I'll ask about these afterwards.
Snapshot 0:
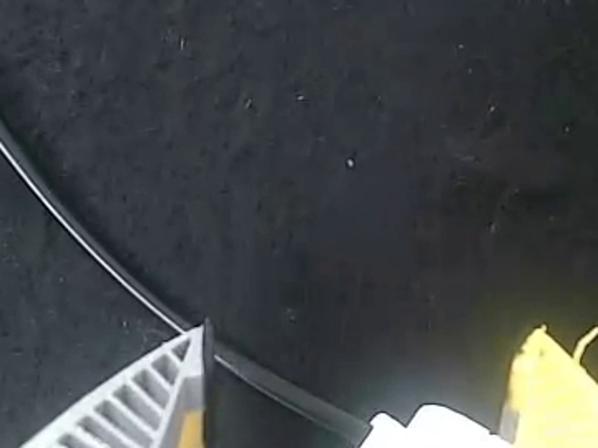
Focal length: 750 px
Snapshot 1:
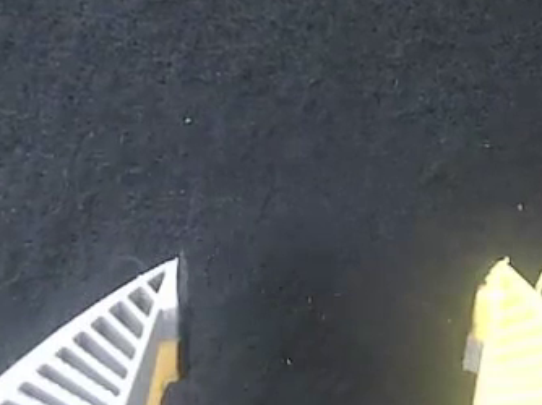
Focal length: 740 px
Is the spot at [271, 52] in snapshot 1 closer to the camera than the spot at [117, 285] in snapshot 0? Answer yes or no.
No
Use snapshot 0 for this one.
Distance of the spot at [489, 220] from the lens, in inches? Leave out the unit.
6.4
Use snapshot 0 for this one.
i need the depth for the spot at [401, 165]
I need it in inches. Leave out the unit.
6.3
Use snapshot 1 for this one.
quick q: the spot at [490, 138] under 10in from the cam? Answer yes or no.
Yes
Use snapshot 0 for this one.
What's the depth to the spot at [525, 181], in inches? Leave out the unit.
6.5
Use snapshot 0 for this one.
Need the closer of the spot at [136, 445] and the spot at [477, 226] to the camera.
spot at [136, 445]
